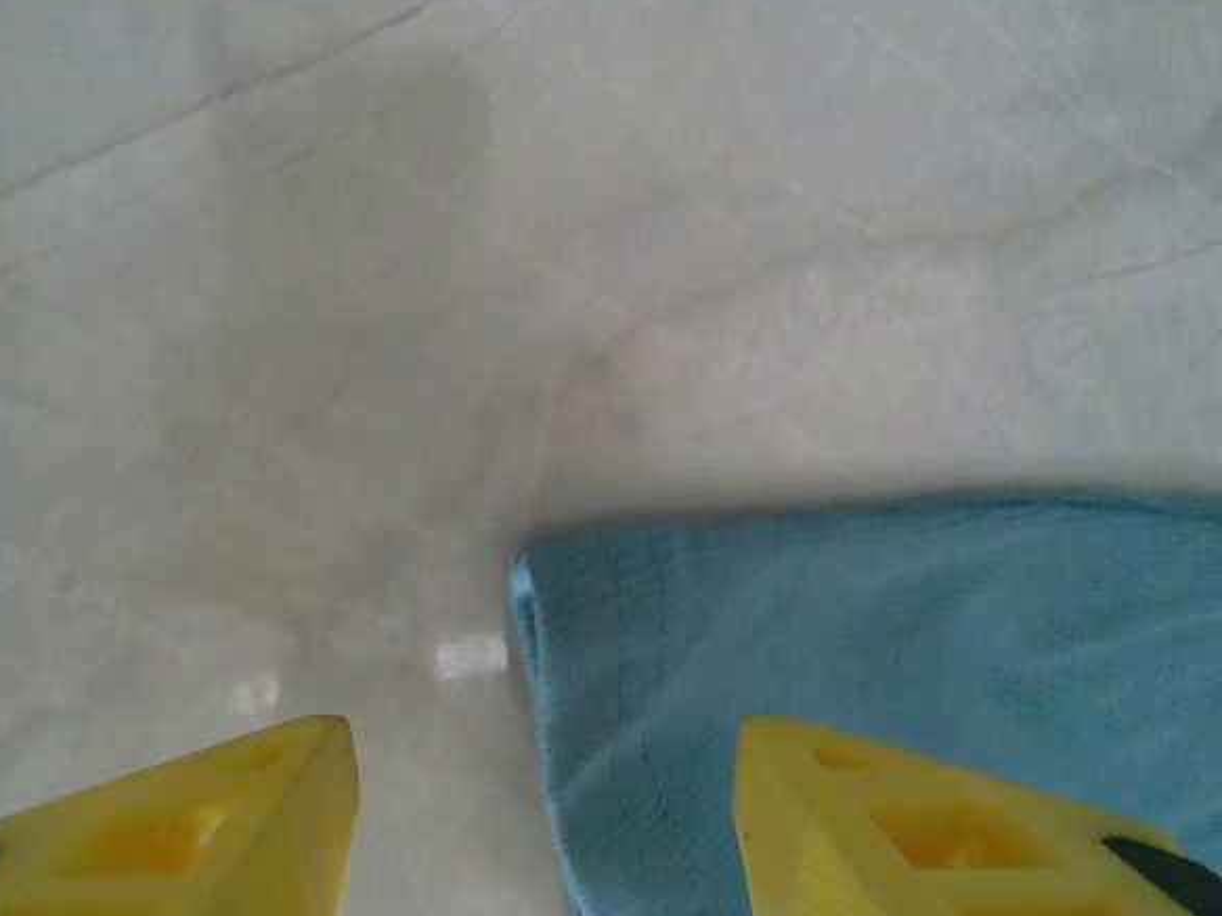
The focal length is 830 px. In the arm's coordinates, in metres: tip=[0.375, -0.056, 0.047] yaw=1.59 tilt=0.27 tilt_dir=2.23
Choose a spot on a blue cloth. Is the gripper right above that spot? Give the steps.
Blue cloth: at (1028, 640)
Going straight down, the gripper lands at: (502, 639)
Offset right in the image ≈ 0.089 m
Offset up in the image ≈ -0.012 m
Image right, in the arm's axes = (cos(yaw), sin(yaw)) = (cos(1.59), sin(1.59)) = (-0.019, 1.000)
Image up, in the arm's axes = (-sin(yaw), cos(yaw)) = (-1.000, -0.019)
Move = offset right × image right + offset up × image up = 0.089 × (-0.019, 1.000) + (-0.012) × (-1.000, -0.019) = (0.010, 0.089) m
Target = tip + move = (0.375, -0.056) + (0.010, 0.089) = (0.385, 0.033) m
Distance to move = √(0.010² + 0.089²) = 0.090 m
Lined up (within 0.02 m)? 0.090 ≥ 0.02, so no
